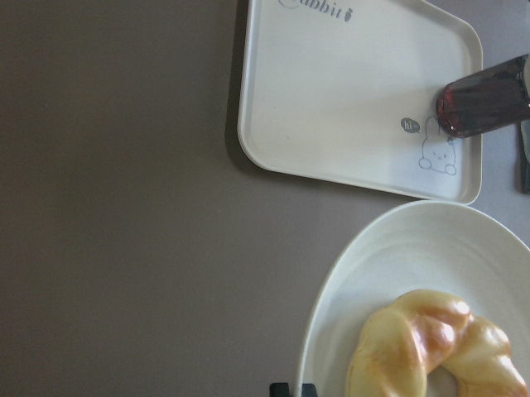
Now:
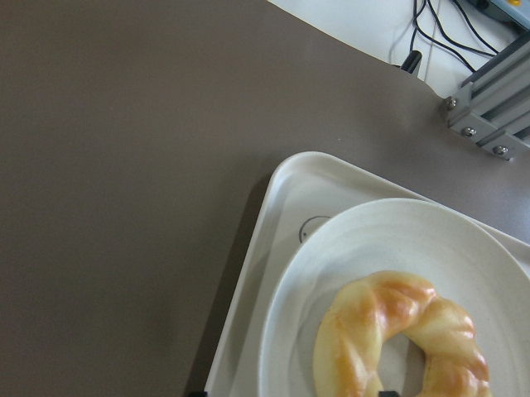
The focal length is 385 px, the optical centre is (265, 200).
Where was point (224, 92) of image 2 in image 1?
out of view
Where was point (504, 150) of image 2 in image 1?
out of view
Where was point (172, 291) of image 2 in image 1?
[211, 38]
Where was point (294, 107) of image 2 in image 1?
out of view
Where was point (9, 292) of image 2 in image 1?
[121, 39]
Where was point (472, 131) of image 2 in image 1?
out of view
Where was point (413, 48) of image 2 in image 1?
out of view
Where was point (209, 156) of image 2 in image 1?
out of view
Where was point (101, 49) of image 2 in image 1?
out of view
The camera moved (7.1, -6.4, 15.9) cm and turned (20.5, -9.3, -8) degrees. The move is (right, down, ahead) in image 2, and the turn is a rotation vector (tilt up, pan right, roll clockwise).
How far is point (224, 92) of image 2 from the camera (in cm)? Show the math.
Same point in image 1: out of view, so can't triangulate
Depth ≈ 25.8 cm
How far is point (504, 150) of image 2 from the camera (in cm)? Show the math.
Same point in image 1: out of view, so can't triangulate
Depth ≈ 31.2 cm
